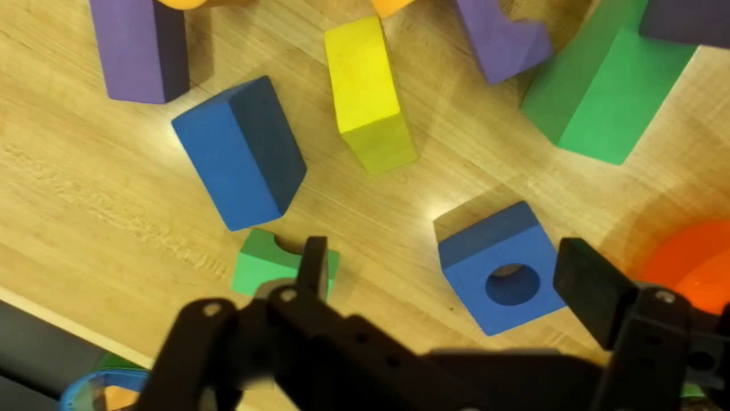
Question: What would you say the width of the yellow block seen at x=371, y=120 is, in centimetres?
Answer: Approx. 3.8 cm.

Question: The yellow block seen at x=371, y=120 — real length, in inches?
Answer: Approx. 4.0 in.

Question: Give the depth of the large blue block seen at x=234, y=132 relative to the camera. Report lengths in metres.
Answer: Approx. 0.227 m.

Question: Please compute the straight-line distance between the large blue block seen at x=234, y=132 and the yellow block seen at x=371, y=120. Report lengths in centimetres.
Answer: Approx. 7.7 cm.

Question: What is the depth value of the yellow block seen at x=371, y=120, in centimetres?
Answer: Approx. 24.3 cm.

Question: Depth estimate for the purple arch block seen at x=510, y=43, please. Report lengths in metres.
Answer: Approx. 0.231 m.

